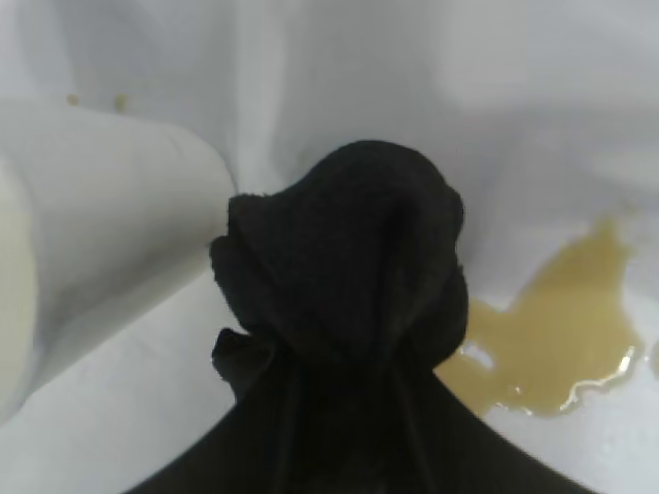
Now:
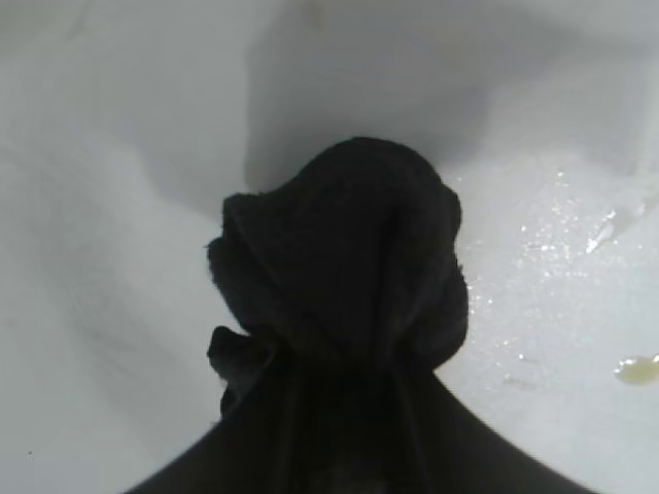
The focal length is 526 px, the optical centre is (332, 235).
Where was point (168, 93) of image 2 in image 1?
hidden
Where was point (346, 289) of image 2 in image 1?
moved
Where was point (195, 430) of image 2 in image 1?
out of view
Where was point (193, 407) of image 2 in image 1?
out of view
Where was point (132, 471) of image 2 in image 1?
out of view
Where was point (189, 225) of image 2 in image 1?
hidden
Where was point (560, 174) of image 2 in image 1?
out of view
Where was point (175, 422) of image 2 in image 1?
out of view
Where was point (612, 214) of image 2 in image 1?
out of view
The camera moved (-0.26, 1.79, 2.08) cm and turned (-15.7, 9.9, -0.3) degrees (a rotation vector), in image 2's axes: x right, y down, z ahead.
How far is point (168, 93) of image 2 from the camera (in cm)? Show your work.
Match in image 1: hidden, so can't triangulate
Depth by eye ≈ 14.3 cm
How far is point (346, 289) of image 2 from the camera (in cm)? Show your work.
Match in image 1: it moved, so can't triangulate
Depth by eye ≈ 10.1 cm
